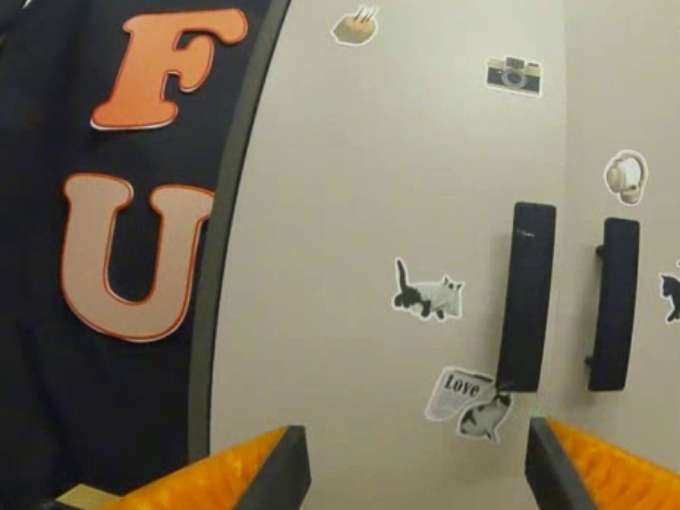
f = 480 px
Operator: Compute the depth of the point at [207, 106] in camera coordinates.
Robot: 80.9 centimetres
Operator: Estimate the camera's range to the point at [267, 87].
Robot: 35.8 centimetres
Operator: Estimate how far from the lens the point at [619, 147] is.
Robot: 32.8 centimetres
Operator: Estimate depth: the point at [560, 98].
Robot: 33.6 centimetres
